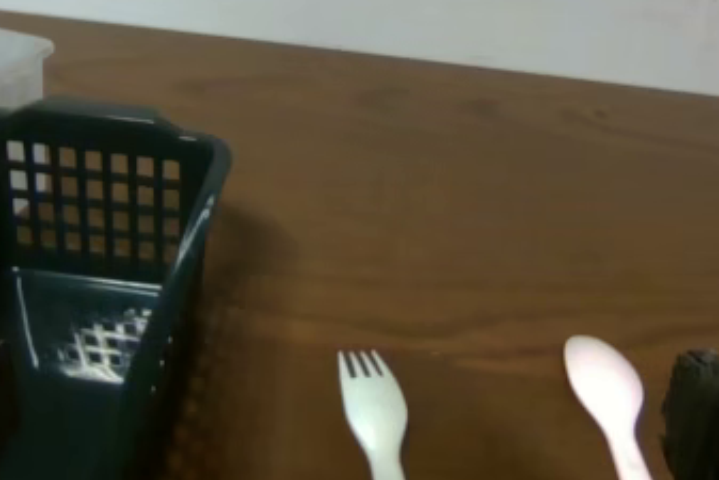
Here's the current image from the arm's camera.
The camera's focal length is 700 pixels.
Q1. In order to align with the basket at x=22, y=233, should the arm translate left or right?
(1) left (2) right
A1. (1) left

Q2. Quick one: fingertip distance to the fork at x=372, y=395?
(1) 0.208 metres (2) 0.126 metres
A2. (1) 0.208 metres

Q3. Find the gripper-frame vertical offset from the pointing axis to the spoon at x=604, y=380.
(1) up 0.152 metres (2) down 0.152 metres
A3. (2) down 0.152 metres

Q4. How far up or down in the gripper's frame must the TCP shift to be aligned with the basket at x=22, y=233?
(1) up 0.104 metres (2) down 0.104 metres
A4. (2) down 0.104 metres

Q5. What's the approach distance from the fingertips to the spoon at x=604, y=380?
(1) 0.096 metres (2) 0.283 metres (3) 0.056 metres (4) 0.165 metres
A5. (4) 0.165 metres

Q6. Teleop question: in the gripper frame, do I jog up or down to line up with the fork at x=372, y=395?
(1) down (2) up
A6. (1) down

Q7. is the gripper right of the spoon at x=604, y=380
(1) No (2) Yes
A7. (1) No

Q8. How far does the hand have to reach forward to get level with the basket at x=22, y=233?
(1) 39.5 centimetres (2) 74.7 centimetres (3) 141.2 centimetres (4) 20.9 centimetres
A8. (4) 20.9 centimetres

